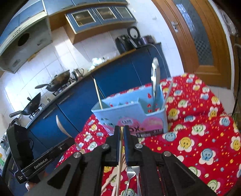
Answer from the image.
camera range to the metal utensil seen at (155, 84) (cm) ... 20.6
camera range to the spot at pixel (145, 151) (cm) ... 7.1
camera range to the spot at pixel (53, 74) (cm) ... 92.2
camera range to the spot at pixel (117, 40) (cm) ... 107.9
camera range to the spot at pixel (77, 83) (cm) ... 67.8
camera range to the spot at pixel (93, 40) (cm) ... 109.9
